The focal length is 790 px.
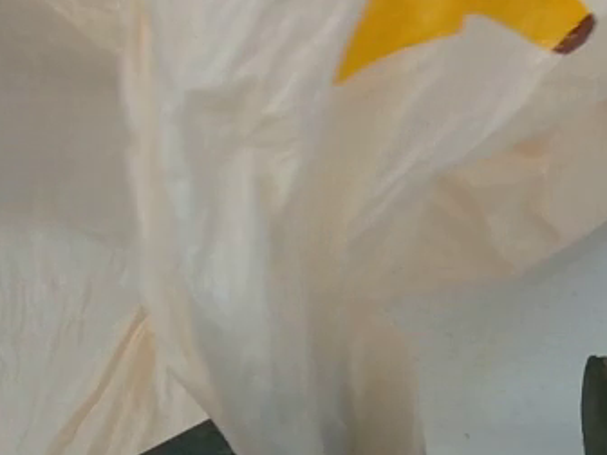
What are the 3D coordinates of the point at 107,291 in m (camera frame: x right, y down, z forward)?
(-0.065, 0.022, 0.285)

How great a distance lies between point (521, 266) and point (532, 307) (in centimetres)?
1.5

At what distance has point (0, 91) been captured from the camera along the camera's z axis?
0.971 feet

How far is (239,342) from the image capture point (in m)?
0.111

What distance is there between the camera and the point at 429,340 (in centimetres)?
26.5

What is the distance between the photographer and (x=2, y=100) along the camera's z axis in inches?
11.65

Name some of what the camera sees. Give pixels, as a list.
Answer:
- bag (255,112)

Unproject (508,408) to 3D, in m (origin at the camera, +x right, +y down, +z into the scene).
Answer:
(0.069, 0.062, 0.257)

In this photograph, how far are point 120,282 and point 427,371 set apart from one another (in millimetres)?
109

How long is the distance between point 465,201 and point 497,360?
57mm

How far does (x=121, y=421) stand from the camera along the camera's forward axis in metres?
0.278

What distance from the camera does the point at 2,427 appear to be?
0.950 ft

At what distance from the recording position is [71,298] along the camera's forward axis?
0.288m

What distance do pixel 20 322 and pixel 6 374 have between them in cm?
1.8

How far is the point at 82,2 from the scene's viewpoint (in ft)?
0.950
